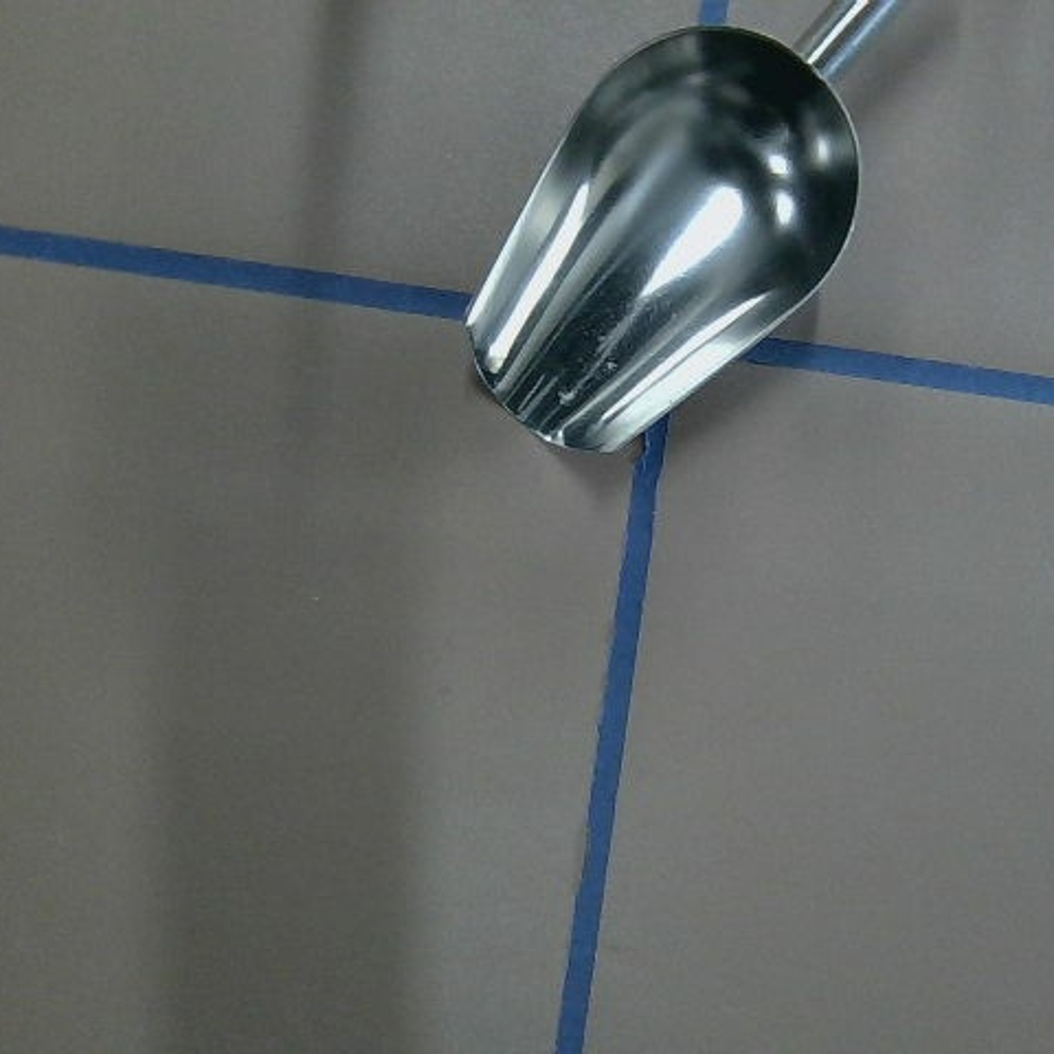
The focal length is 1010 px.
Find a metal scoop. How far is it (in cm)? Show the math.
Position in the image: (692, 203)
Endpoints: (555, 442), (787, 49)
Apparent span = √((787 − 555)² + (442 − 49)²) = 456 px
Real span ≈ 14.9 cm
Distance = focal length × real span / apparent span = 1010 × 14.9 / 456 = 33.0 cm
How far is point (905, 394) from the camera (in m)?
0.377
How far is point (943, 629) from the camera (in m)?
0.381
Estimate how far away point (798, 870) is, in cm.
38.1
